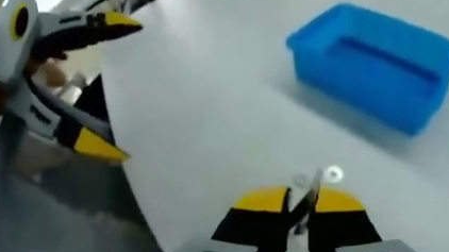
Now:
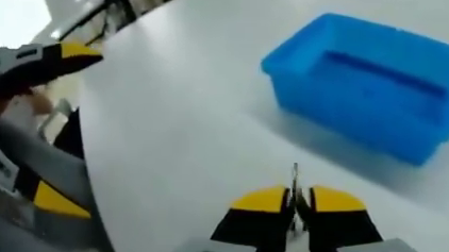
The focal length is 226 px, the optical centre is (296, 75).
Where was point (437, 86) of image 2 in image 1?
[432, 72]
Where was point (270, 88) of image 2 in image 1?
[291, 63]
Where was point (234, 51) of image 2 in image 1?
[256, 31]
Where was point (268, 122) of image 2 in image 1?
[287, 92]
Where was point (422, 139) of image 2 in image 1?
[415, 111]
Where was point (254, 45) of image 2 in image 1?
[275, 27]
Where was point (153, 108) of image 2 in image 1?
[181, 78]
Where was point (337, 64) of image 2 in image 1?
[349, 48]
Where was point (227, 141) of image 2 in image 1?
[250, 106]
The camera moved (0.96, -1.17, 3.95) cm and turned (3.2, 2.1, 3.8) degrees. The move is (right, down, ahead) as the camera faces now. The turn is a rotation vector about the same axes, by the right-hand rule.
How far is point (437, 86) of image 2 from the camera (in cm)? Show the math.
Match in image 1: (432, 72)
Lens distortion: too large to triangulate
Estimated depth ≈ 21.6 cm
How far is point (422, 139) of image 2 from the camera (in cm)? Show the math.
Match in image 1: (415, 111)
Lens distortion: too large to triangulate
Estimated depth ≈ 13.8 cm
